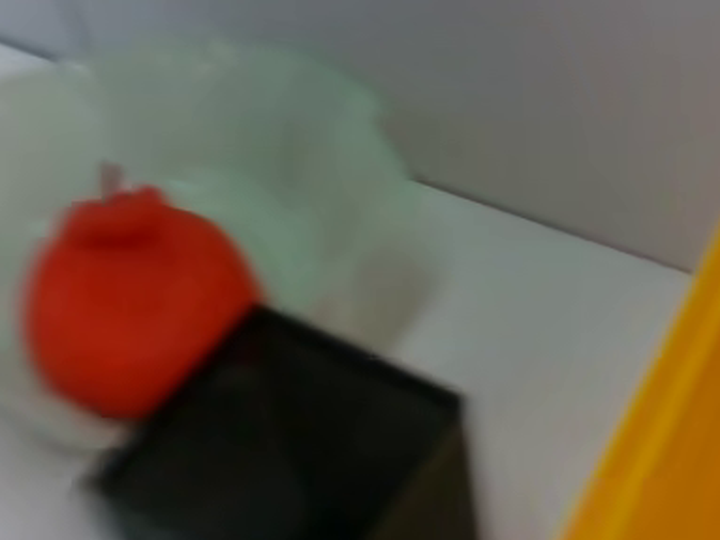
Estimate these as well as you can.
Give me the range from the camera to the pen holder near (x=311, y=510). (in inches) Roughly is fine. I'd say 15 in.
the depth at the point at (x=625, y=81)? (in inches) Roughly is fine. 16 in or so.
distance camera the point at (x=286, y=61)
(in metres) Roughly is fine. Roughly 0.49 m.
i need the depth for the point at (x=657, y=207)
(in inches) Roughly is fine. I'd estimate 17 in.
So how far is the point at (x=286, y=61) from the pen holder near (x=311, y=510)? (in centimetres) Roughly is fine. Somewhere around 20 cm.
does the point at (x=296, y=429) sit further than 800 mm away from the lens No.
